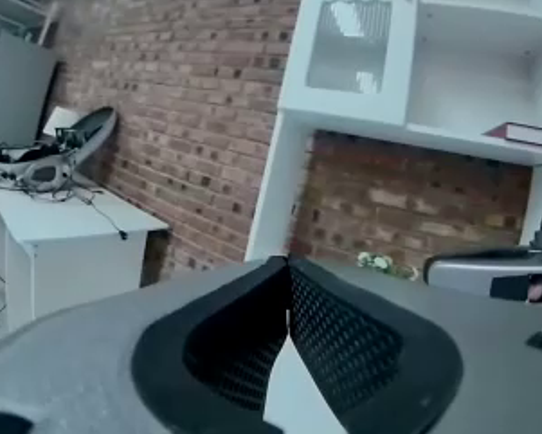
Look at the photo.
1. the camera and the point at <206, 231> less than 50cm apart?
No
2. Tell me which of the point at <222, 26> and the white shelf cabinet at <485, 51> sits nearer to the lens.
The white shelf cabinet at <485, 51>
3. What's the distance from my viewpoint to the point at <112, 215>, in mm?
1088mm
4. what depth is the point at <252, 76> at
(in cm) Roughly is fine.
97cm
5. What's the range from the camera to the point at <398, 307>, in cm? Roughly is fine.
8cm
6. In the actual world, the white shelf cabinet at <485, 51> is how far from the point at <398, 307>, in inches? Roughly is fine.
35in
